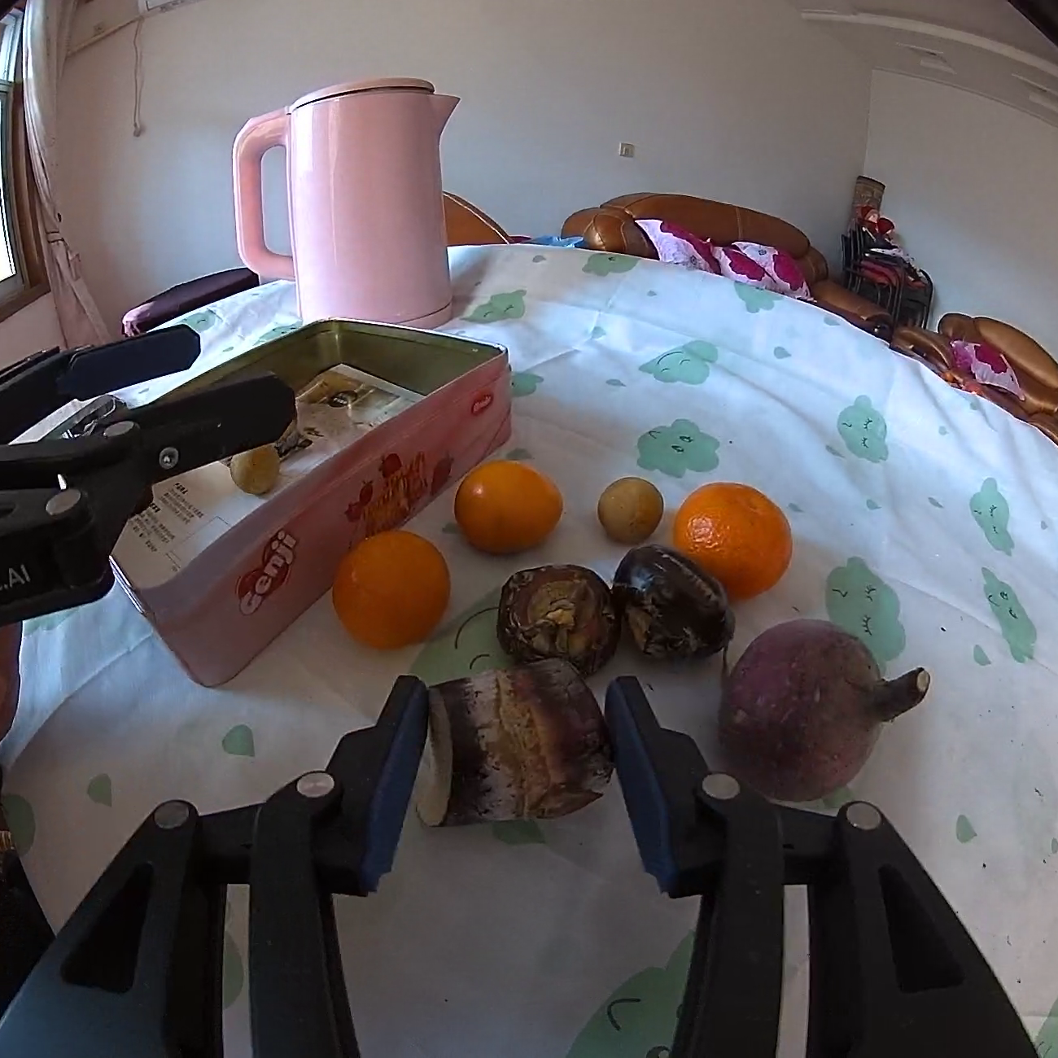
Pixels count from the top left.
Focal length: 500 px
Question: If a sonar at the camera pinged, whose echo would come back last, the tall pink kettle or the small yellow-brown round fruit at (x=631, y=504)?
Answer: The tall pink kettle.

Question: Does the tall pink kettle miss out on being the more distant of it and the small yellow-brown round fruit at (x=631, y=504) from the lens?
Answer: No.

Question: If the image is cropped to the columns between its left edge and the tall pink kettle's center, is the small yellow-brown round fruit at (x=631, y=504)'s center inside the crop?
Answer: No.

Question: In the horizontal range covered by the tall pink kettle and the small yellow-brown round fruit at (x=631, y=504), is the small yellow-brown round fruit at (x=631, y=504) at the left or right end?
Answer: Right.

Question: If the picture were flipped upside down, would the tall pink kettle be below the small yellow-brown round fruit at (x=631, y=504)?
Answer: Yes.

